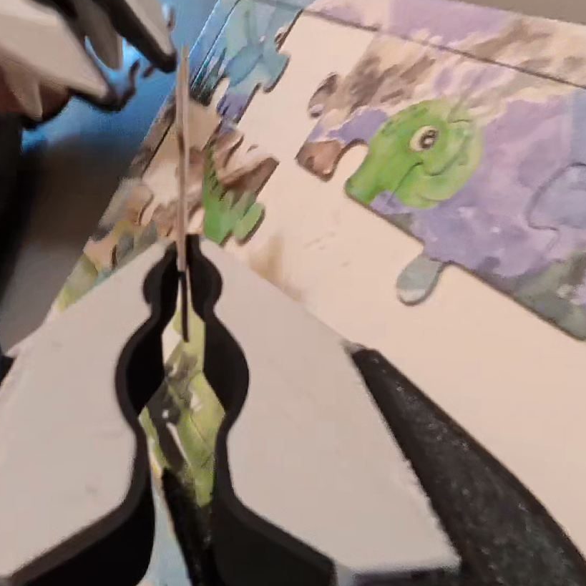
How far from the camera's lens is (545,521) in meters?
0.075

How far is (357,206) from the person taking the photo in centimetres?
18.0

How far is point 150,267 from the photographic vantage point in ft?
0.380

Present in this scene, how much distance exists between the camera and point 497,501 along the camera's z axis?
0.076 m

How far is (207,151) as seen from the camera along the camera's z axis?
23.9cm

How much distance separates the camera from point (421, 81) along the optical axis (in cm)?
17.8

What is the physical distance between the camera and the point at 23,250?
33.8 cm
